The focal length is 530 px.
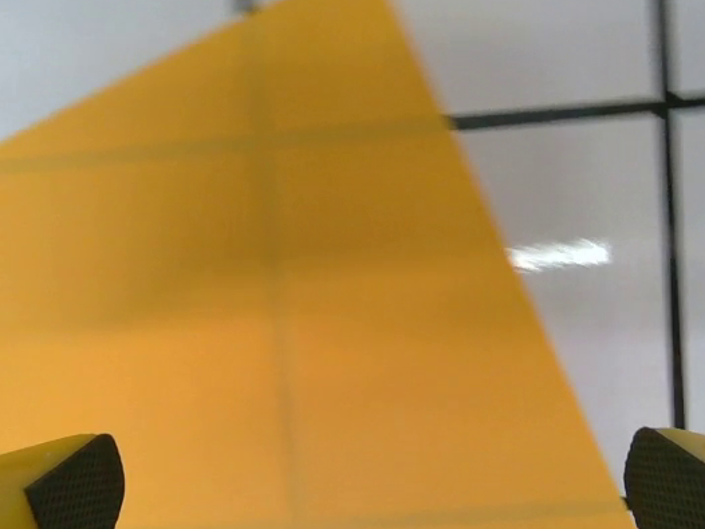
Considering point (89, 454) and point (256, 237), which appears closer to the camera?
point (89, 454)

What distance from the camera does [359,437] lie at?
137mm

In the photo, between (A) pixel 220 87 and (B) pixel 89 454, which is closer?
(B) pixel 89 454

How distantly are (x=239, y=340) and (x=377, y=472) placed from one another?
1.94 inches

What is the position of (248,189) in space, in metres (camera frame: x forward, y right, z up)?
(0.132, -0.026, 0.019)

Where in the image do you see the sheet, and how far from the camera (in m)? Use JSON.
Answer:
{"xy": [270, 338], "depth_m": 0.135}

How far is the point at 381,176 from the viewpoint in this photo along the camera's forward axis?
0.13m

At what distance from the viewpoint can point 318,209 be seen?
0.13 m

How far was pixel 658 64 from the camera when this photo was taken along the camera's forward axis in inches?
4.94

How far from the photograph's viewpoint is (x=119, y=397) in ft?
0.46

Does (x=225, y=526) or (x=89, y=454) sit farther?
(x=225, y=526)

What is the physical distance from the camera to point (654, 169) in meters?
0.13

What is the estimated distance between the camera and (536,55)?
12.7 centimetres

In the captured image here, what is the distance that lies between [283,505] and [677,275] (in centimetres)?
11.7

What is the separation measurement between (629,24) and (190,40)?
0.11 metres

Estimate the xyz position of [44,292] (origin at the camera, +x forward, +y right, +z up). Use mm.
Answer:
(137, -79, -7)

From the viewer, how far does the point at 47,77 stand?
0.13m

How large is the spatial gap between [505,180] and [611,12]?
0.05 m
